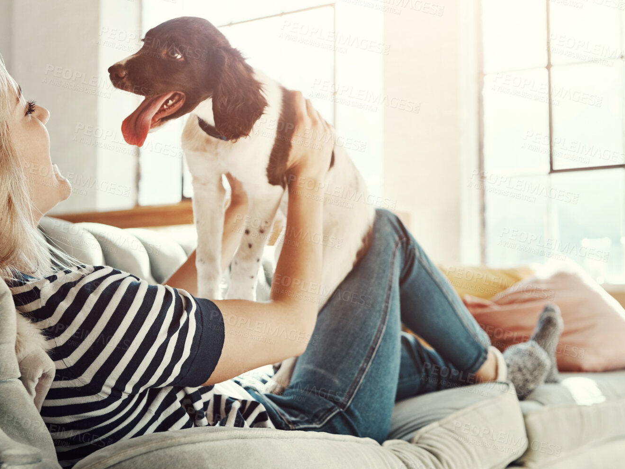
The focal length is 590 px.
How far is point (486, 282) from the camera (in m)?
1.995
